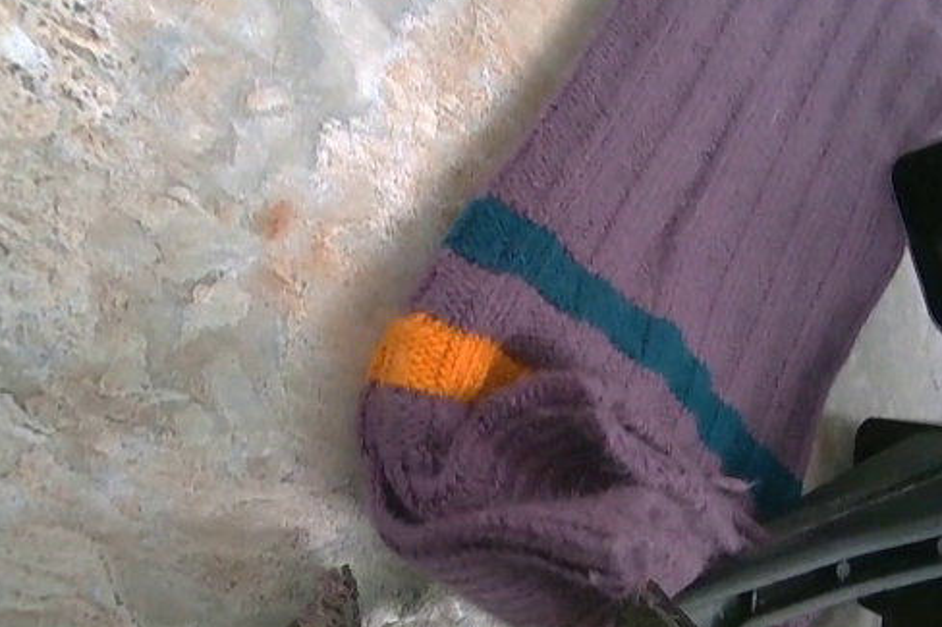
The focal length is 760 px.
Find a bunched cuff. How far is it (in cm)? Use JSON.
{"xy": [537, 475], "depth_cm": 10.5}
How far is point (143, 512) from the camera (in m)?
0.083
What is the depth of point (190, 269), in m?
0.085
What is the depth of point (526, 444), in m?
0.104
